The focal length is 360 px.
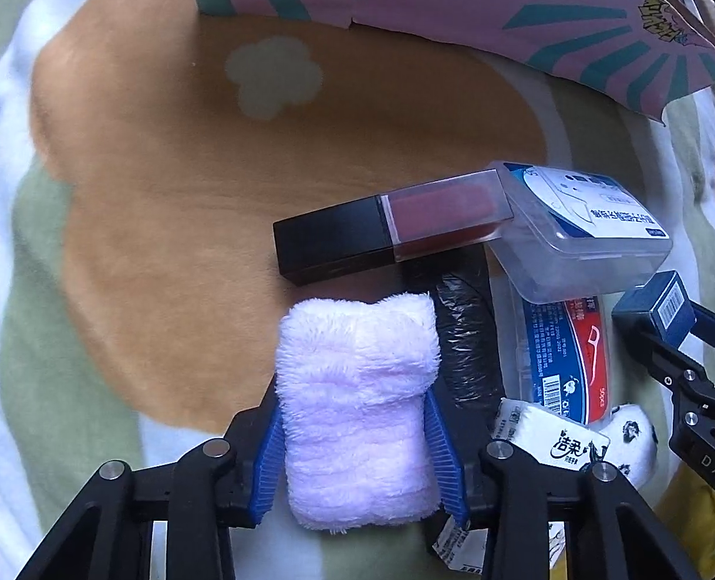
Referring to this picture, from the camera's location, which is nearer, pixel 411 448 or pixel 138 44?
pixel 411 448

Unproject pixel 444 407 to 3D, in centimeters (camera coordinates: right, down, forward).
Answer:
(2.4, 3.3, 9.5)

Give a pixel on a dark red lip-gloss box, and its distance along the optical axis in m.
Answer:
[388, 225], 0.116 m

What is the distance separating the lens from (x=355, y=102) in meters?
0.142

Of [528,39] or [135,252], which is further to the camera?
[528,39]

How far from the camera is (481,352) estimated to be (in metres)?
0.129

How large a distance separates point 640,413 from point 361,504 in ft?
0.452

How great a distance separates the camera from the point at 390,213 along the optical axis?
0.116 m

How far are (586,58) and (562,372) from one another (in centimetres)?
17.3

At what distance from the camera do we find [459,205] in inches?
4.50

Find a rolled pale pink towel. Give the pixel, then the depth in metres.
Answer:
[359, 401], 0.100 metres

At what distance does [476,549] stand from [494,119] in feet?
0.598

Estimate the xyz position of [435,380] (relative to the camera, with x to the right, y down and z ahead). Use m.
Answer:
(0.024, 0.028, 0.109)

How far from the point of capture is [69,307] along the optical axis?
0.106 m

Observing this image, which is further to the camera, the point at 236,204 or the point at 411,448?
the point at 236,204

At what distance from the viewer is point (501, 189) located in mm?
114

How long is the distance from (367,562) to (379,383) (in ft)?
0.265

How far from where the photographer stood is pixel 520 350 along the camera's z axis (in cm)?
13.1

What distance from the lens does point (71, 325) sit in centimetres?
10.5
